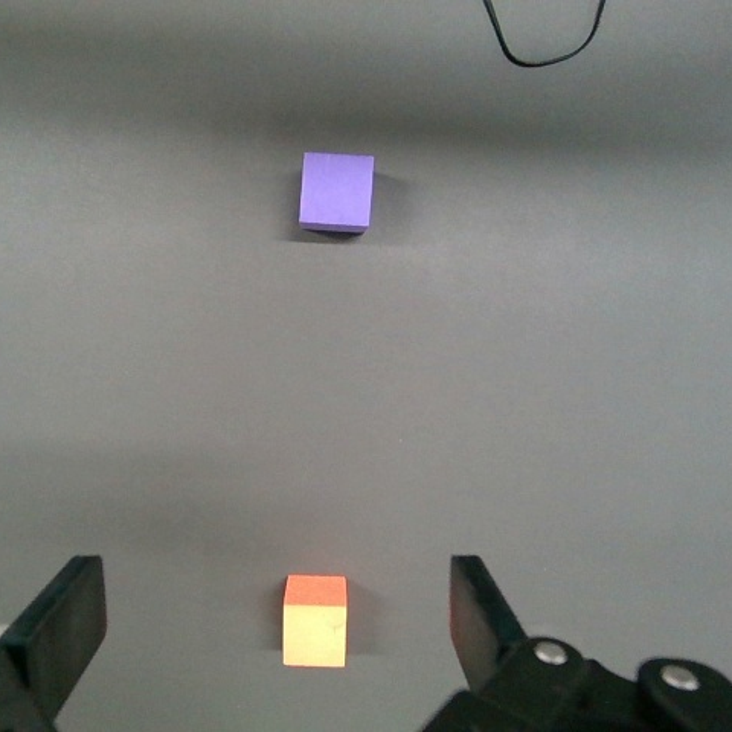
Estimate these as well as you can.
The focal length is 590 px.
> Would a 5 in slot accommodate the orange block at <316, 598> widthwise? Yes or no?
Yes.
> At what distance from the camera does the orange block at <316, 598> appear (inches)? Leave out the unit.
22.5
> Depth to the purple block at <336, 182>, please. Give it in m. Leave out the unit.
0.510
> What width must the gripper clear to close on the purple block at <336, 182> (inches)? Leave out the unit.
2.4
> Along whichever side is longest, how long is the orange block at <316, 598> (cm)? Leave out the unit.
8.4
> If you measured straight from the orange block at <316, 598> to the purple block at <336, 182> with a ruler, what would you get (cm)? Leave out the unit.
39.0
